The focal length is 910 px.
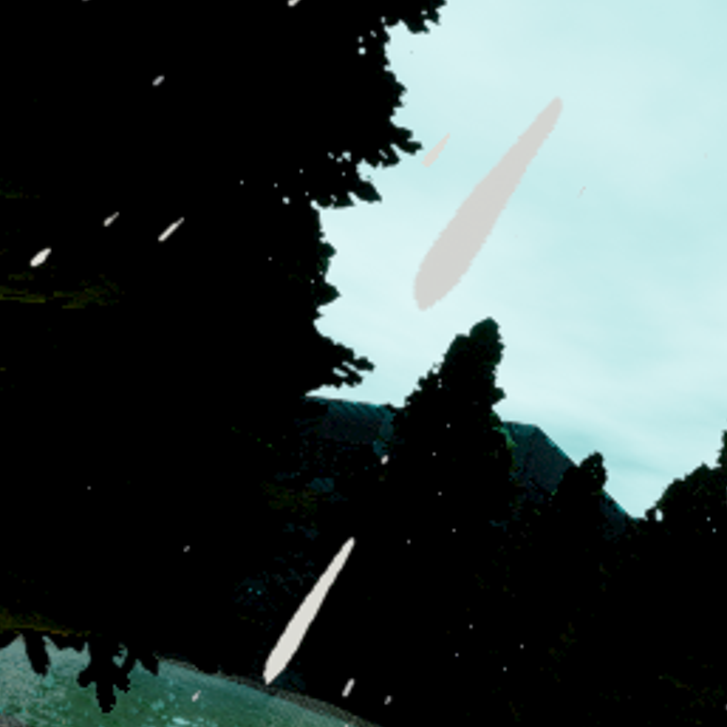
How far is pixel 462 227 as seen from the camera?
0.61 meters

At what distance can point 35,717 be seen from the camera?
43.1ft

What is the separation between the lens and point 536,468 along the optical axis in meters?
45.1

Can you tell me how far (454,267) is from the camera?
593mm

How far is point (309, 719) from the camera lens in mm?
21989

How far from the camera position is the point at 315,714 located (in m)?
23.4
